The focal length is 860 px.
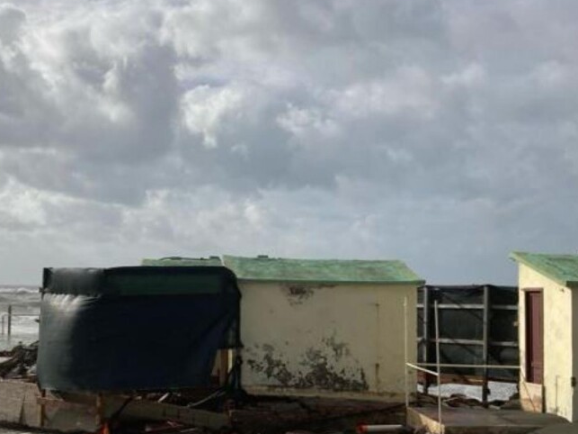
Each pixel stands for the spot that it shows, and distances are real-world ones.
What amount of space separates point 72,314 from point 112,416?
2.09m

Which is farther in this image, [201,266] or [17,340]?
[17,340]

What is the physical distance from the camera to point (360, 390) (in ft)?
56.2

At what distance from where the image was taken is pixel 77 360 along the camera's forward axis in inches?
633

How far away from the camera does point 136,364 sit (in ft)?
53.0

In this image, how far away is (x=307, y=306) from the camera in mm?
17265

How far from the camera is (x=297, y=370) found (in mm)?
17187

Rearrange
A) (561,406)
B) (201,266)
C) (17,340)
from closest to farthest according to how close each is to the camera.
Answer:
(561,406) < (201,266) < (17,340)

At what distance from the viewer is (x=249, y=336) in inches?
678

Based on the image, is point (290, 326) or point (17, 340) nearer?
point (290, 326)

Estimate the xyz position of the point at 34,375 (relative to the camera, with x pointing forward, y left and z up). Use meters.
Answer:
(18.17, 5.51, -3.45)

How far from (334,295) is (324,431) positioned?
268cm

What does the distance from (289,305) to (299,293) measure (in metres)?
0.31

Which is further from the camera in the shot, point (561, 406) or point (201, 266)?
point (201, 266)

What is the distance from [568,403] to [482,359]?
451 centimetres

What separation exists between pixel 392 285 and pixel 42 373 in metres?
7.13

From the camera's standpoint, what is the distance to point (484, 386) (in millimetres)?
17483

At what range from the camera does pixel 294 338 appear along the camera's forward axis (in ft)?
56.6

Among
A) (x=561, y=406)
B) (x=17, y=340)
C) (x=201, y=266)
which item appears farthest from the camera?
(x=17, y=340)

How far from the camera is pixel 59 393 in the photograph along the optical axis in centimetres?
1635

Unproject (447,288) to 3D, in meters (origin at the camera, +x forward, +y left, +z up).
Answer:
(18.92, -3.38, -1.55)

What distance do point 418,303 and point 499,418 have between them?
5.34 m

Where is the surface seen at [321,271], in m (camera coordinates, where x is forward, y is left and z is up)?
(17.87, -0.65, -1.13)
